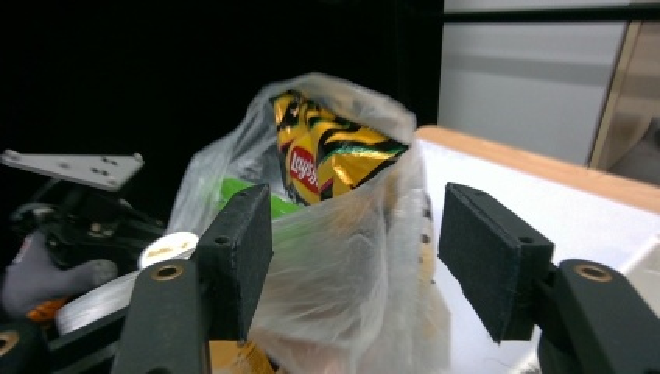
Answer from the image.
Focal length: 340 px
From the camera's point of view, is the point at <86, 192> more than 20 inches away? (yes/no) Answer: no
Estimate the distance between the camera and the point at <50, 186>. Round it. Answer: 11 inches
Compare the depth of the point at <600, 77> and the point at <467, 179>; which is closer to the camera? Answer: the point at <467, 179>
Does the point at <431, 122> lie beyond 30 inches of the camera? (yes/no) Answer: yes
Check which of the point at <632, 16> and the point at <182, 242> is farther from the camera. Answer: the point at <632, 16>
